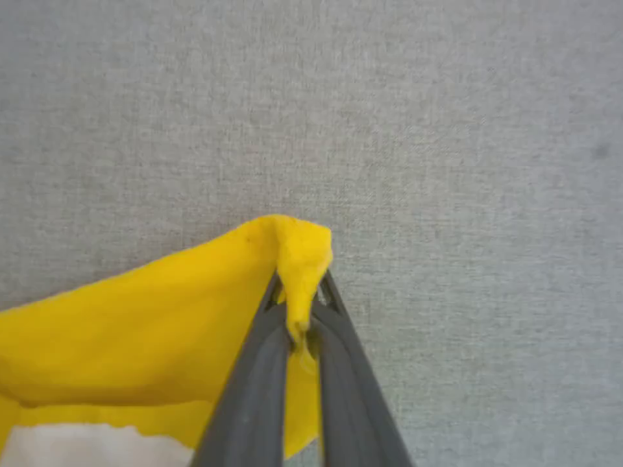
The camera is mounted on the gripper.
Prompt: What is the distance between the camera and the spot at (496, 161)?
Response: The distance from the camera to the spot at (496, 161) is 145 millimeters.

Prompt: Estimate depth: the spot at (493, 280).
Response: The spot at (493, 280) is at a depth of 139 millimeters.

Prompt: How far does the camera sit from the spot at (405, 122)?
Response: The depth of the spot at (405, 122) is 141 millimeters.

Prompt: So how far is the spot at (32, 65) from the spot at (385, 191)?
Response: A straight line from the spot at (32, 65) to the spot at (385, 191) would be 157 millimeters long.

Prompt: What depth would a depth sensor at the camera report for the spot at (385, 191)?
Response: From the look of it, the spot at (385, 191) is 136 millimeters from the camera.

